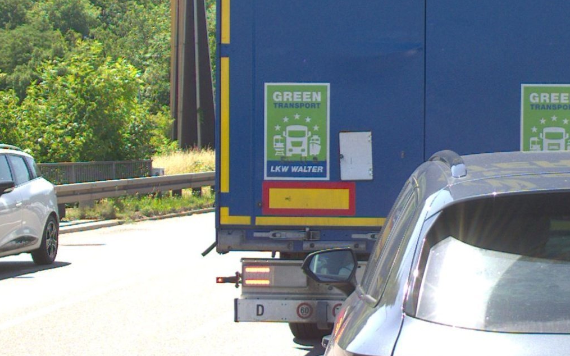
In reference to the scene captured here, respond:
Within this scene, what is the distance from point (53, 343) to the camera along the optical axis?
14483 mm

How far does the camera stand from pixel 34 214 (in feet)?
73.4

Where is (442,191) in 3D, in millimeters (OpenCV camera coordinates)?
(428, 38, 5219)

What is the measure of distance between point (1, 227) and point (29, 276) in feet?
2.03

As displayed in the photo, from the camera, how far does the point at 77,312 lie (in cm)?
1685

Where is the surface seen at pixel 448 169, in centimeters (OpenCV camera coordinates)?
(49, -3, 573)

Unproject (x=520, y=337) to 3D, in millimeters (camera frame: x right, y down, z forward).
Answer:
(530, 358, 4328)

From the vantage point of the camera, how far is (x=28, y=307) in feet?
56.8

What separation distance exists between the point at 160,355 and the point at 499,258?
30.1ft

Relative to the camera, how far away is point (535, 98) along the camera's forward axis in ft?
37.3

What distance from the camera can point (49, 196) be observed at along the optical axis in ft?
75.6

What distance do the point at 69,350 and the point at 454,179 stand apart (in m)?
8.82

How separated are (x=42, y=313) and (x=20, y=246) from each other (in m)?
5.23

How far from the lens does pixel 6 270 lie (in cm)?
2117

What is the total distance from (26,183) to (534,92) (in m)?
11.5

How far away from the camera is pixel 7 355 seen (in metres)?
13.7

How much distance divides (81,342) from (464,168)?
9.08 m

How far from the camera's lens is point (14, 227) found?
21652 mm
